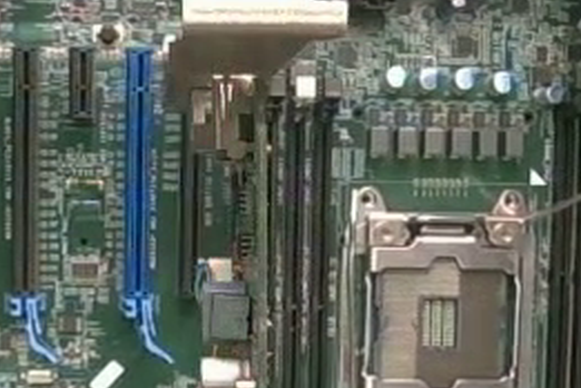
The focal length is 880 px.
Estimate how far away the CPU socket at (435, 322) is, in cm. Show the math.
Actual span ≈ 7.6 cm
Edge pixels: (339, 322), (530, 322)
Apparent span = 530 − 339 = 191 px
Depth = focal length × actual span ÷ apparent span = 880 × 7.6 ÷ 191 = 35.0 cm
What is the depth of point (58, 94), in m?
0.322
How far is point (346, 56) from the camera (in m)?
0.328
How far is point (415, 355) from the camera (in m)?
0.333
